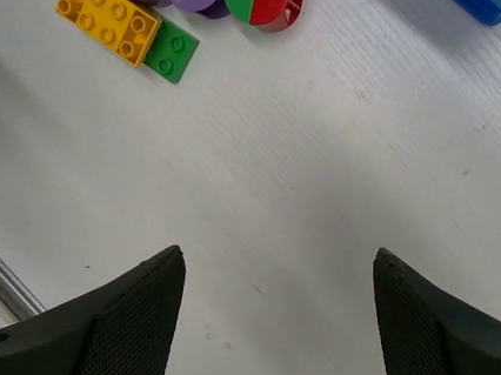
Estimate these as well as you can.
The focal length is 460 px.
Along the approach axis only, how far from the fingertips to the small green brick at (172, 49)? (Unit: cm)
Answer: ~17.5 centimeters
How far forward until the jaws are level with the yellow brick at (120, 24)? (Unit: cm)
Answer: ~17.6 centimeters
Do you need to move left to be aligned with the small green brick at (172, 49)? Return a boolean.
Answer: true
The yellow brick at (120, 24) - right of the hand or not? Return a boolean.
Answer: false
